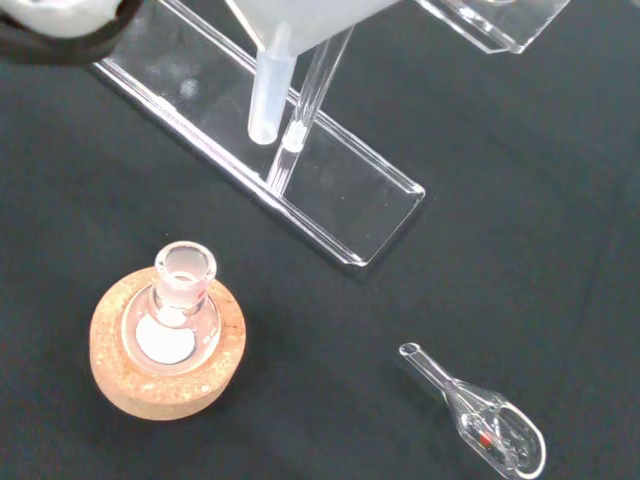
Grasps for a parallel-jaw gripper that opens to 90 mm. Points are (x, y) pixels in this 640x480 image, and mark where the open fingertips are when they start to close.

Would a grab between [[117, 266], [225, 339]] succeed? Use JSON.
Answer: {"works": true}

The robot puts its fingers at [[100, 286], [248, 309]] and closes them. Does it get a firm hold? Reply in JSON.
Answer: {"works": true}

